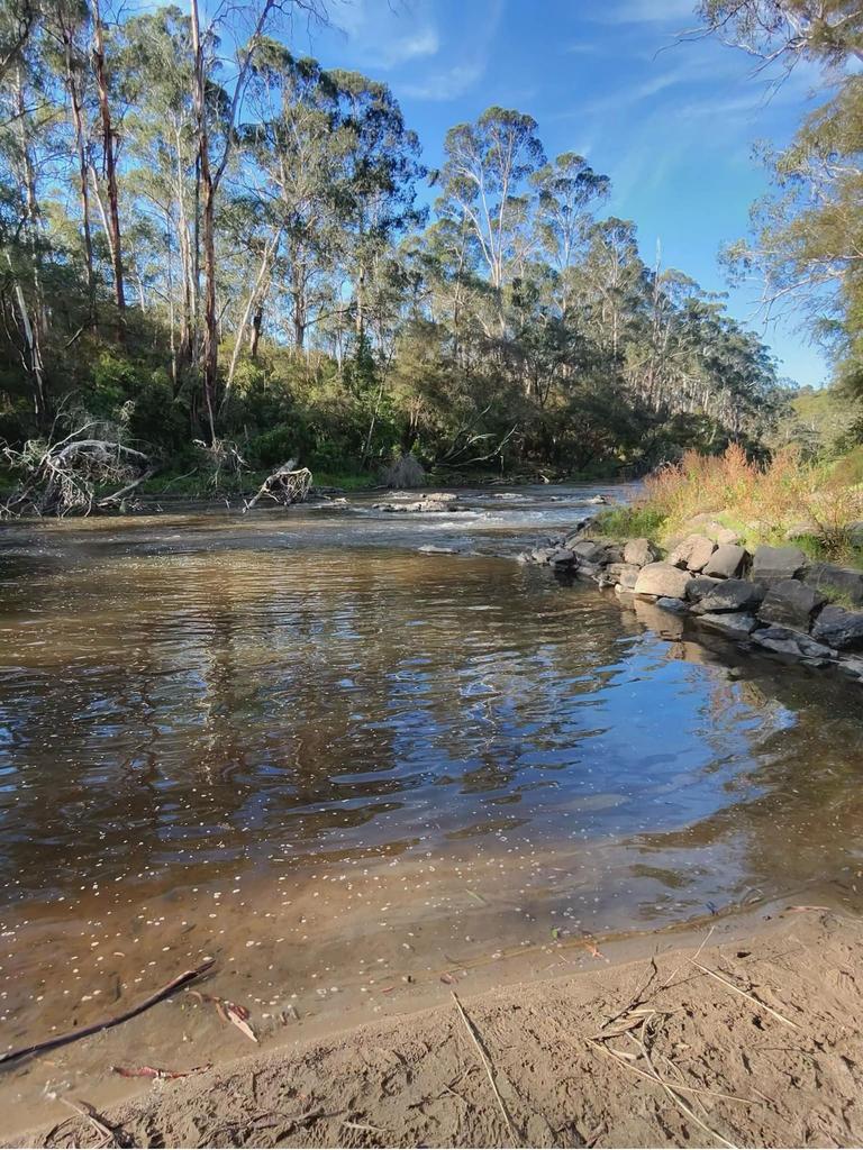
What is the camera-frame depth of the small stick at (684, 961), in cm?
251.2
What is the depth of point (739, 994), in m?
2.289
